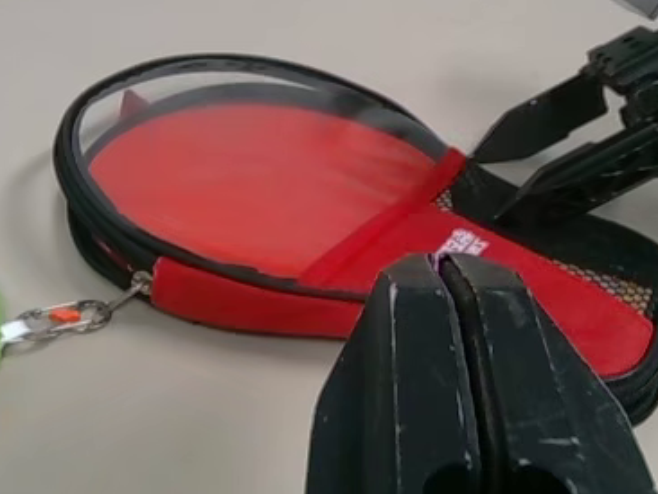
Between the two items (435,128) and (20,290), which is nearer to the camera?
(20,290)

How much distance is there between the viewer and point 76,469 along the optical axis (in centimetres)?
23.0

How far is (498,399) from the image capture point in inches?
2.53

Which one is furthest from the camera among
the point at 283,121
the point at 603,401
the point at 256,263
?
the point at 283,121

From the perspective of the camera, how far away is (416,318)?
73 mm

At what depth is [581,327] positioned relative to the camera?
248 millimetres

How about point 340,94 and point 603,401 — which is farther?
point 340,94

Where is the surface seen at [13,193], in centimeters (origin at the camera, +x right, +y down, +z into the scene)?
(-14.7, -2.5, 33.9)

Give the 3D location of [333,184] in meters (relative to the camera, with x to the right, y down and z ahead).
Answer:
(0.002, -0.029, 0.329)

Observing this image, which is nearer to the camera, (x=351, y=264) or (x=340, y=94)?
(x=351, y=264)

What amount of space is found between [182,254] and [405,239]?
9.5 centimetres

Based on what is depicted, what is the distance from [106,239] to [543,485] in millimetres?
238

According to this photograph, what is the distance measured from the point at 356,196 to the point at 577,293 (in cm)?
10.9

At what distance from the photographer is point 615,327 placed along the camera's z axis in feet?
0.873

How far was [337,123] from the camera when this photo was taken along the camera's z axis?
1.197ft

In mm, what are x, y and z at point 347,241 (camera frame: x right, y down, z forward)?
(8, -2, 296)

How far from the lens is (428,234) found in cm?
30.5

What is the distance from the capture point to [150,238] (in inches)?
10.46

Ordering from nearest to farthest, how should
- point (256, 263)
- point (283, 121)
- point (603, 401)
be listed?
point (603, 401)
point (256, 263)
point (283, 121)

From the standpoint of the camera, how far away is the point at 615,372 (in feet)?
0.772

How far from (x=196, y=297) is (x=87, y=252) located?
6.0cm

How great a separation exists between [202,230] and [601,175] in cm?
16.6

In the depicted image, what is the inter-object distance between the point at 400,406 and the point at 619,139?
256 millimetres
